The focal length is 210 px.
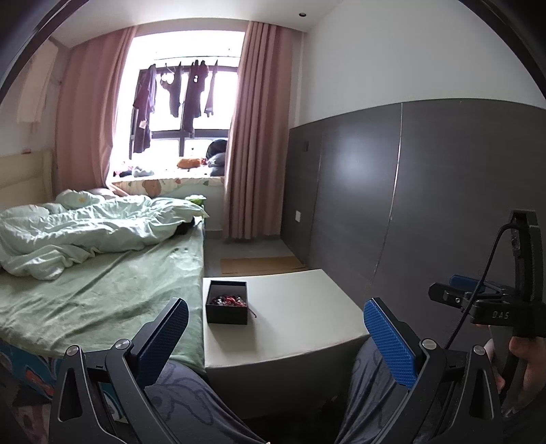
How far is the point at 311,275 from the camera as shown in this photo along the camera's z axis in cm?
75.5

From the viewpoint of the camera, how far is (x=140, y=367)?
60mm

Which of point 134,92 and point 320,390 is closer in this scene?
point 320,390

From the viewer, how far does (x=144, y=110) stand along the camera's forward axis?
1.680 meters

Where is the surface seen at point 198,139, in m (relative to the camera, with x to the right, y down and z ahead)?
(-1.072, -1.377, 2.601)

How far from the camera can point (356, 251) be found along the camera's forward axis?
43.69 inches

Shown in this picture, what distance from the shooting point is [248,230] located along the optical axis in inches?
82.18

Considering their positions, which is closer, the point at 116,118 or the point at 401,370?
the point at 401,370

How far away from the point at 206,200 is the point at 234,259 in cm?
68.5

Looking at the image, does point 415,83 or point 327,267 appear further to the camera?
point 327,267

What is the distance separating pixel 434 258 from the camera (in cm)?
62.5

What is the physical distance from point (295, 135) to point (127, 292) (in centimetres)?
185.3

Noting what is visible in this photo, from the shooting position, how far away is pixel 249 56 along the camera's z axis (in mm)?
1454

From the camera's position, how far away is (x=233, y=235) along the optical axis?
2.086m

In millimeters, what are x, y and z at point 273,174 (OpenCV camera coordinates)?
(-6, -615, 1995)

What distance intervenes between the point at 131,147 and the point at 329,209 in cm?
276.2

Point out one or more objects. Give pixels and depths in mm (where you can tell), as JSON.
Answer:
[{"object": "white table", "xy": [300, 318], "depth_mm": 535}, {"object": "black cable", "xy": [489, 261]}, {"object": "black box", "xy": [227, 307], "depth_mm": 471}, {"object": "bed", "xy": [102, 283], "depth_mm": 527}]

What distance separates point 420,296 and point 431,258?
0.541 ft
